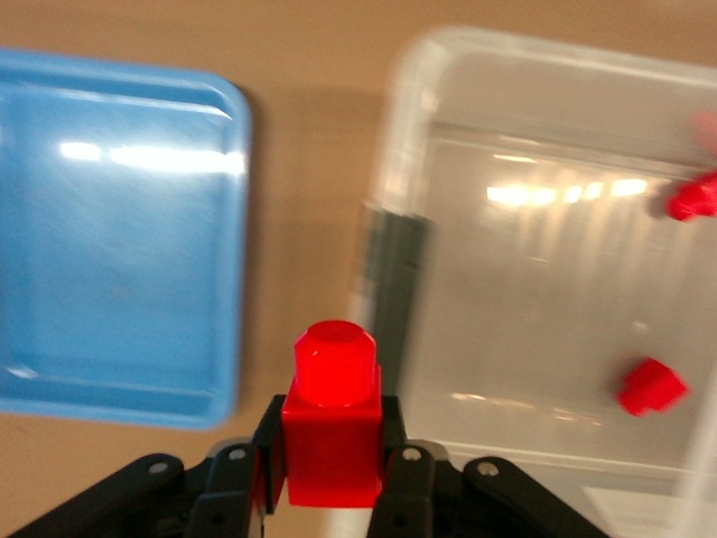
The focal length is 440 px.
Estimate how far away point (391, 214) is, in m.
0.241
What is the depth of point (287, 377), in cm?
44.3
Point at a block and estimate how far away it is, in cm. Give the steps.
Pixel: (332, 420)
Edges: (332, 321), (332, 508)
Apparent span = 508 - 321 = 187 px
Actual span ≈ 6.1 cm
Distance = focal length * actual span / apparent span = 440 * 6.1 / 187 = 14.4 cm
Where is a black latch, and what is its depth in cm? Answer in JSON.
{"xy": [392, 263], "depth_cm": 25.1}
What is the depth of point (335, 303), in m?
0.428
